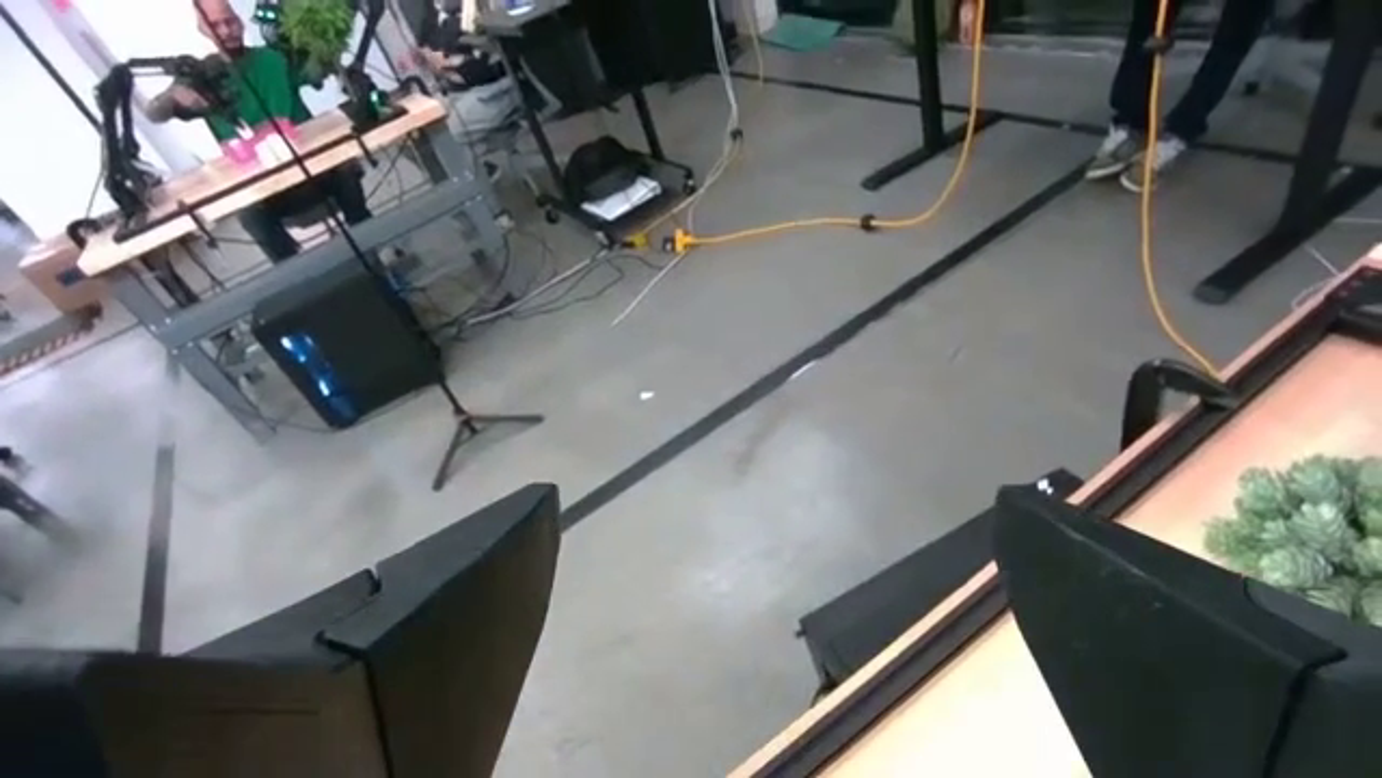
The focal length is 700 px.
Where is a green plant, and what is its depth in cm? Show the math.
Pixel: (324, 50)
Edge pixels: (286, 39), (348, 39)
Apparent size = 348 - 286 = 62 px
True size ~ 18.6 cm
Distance = focal length * true size / apparent size = 700 * 18.6 / 62 = 210.0 cm
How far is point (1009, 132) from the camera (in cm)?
295.2
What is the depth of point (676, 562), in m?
1.71
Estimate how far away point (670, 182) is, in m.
3.21
